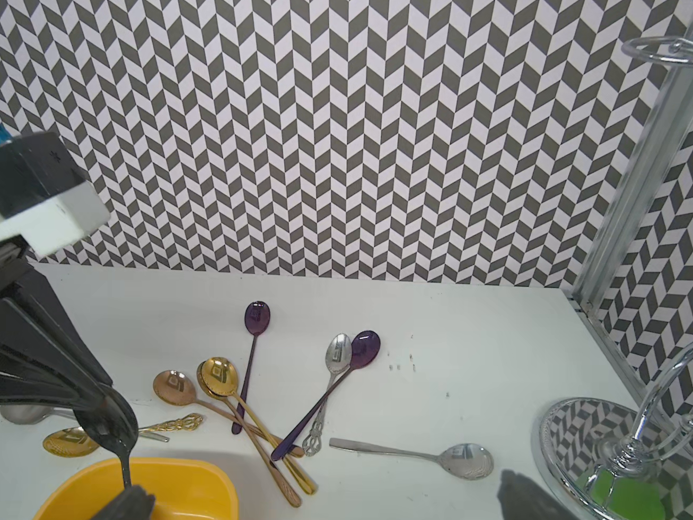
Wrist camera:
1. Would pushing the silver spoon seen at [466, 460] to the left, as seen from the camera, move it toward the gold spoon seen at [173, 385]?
yes
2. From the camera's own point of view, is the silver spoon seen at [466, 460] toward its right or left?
right
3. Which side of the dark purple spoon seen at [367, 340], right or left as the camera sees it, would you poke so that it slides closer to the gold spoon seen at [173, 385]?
right
